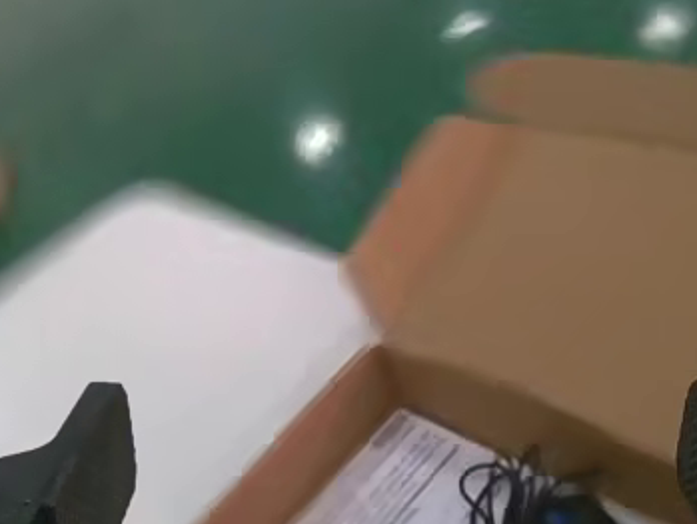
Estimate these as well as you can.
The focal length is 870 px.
farther from camera (pixel column 454, row 249 vs pixel column 640, row 453) ... Pixel column 454, row 249
the box near column 246, row 501 observed depth ... 50.7 centimetres
camera depth of pixel column 608, row 229 ... 49.5 centimetres
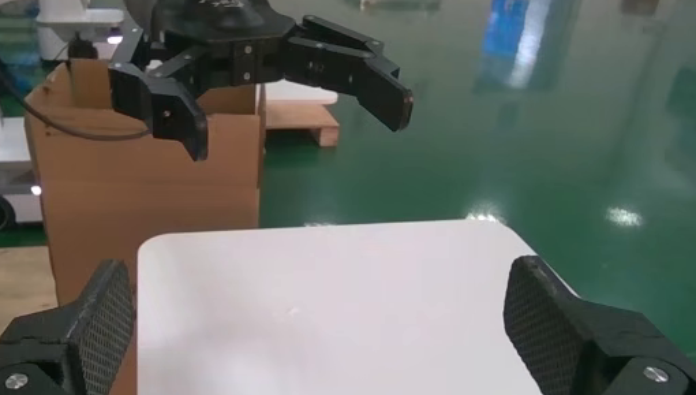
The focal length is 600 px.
farther from camera (the large cardboard carton near column 113, row 182 vs pixel column 44, row 366) ... The large cardboard carton near column 113, row 182
pixel column 268, row 365 observed depth ... 66.0 centimetres
camera depth of pixel column 584, row 356 ... 11.5 centimetres
